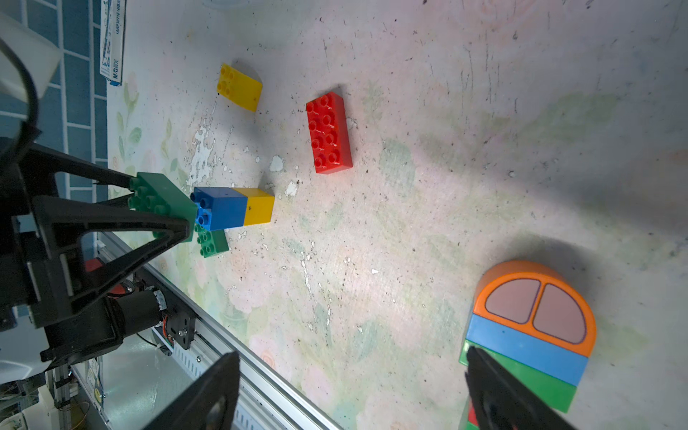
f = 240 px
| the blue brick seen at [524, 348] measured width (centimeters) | 1.8 |
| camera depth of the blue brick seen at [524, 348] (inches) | 6.2 |
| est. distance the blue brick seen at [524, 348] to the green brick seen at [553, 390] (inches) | 1.0 |
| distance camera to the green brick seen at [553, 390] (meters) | 0.151 |
